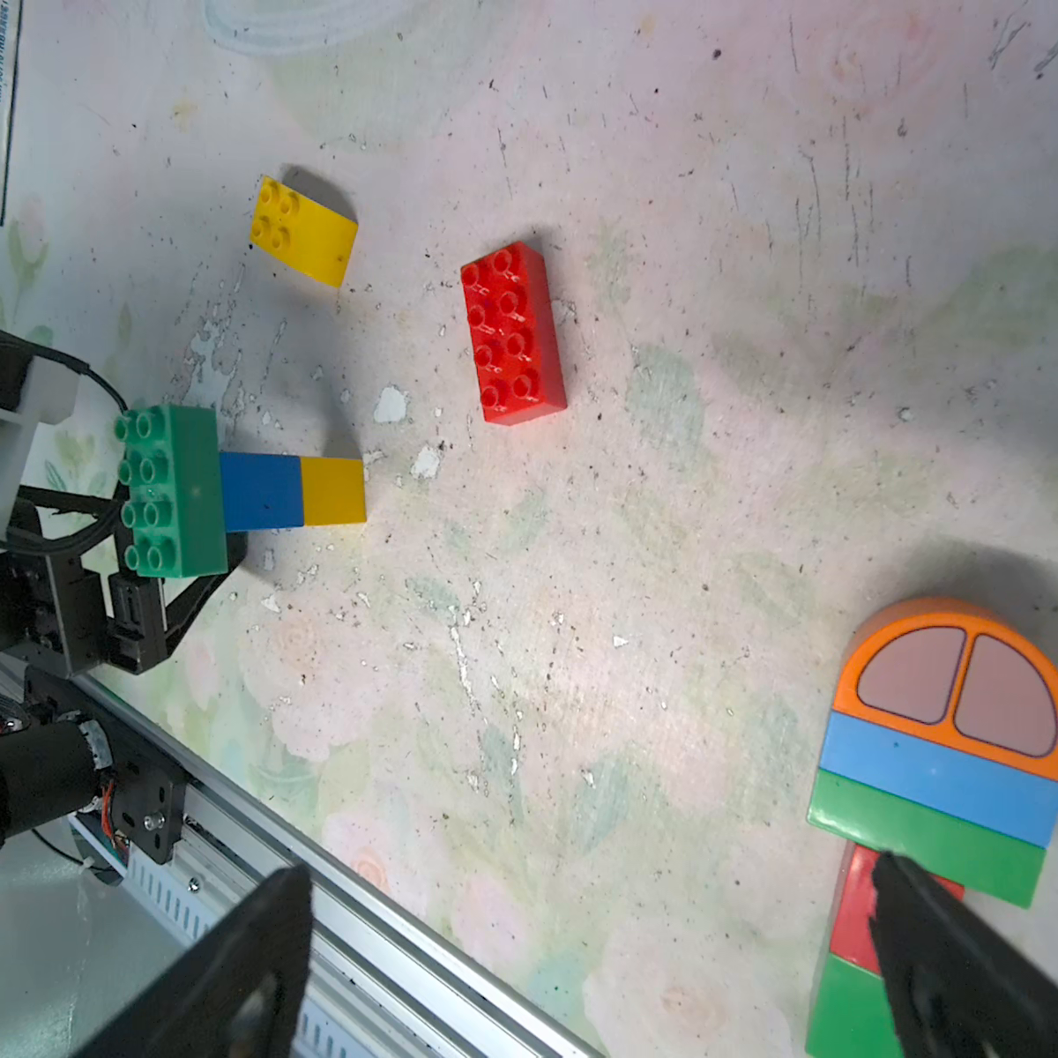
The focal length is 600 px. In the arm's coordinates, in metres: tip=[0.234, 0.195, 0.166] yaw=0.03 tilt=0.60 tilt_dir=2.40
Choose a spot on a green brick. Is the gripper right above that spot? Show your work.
Green brick: pixel (960, 850)
Where the gripper would land: (756, 662)
Offset right in the image ≈ 0.067 m
Offset up in the image ≈ -0.039 m
Image right, in the arm's axes = (cos(yaw), sin(yaw)) = (cos(0.03), sin(0.03)) = (1.000, 0.030)
Image up, in the arm's axes = (-sin(yaw), cos(yaw)) = (-0.030, 1.000)
Move = offset right · image right + offset up · image up = 0.067 · (1.000, 0.030) + (-0.039) · (-0.030, 1.000) = (0.068, -0.037) m
New position = tip + move = (0.234, 0.195) + (0.068, -0.037) = (0.302, 0.158) m
Distance to move = √(0.068² + (-0.037)²) = 0.077 m
Lined up (within 0.02 m)? 0.077 ≥ 0.02, so no
